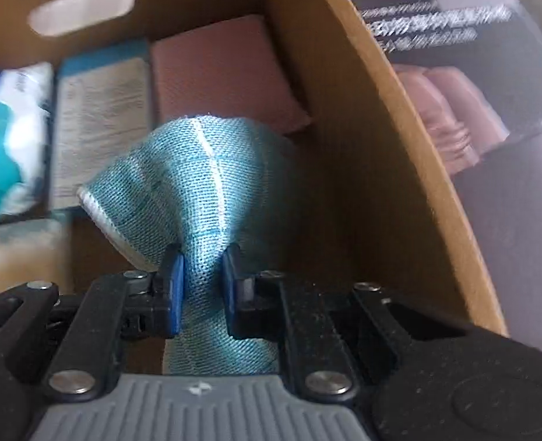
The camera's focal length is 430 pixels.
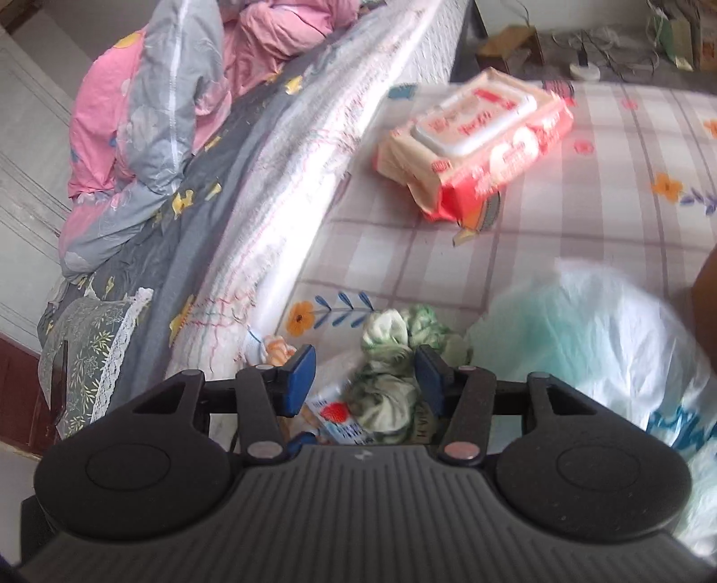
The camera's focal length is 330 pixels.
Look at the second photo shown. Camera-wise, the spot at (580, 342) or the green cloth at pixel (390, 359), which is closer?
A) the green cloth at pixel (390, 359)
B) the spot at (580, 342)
B) the spot at (580, 342)
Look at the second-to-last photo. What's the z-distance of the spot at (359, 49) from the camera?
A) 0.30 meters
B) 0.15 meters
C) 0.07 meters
B) 0.15 meters
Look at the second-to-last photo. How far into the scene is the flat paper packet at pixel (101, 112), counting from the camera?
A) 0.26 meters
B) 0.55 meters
A) 0.26 meters
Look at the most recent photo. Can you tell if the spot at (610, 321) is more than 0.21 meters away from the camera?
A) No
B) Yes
A) No
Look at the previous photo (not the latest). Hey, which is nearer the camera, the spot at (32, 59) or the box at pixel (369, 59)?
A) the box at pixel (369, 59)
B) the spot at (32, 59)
A) the box at pixel (369, 59)
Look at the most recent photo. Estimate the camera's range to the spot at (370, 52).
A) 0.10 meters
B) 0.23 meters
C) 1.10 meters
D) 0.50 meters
D) 0.50 meters
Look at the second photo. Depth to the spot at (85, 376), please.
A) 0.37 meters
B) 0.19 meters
A) 0.37 meters
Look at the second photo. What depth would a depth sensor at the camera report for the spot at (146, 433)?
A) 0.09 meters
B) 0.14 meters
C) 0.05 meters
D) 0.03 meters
C) 0.05 meters
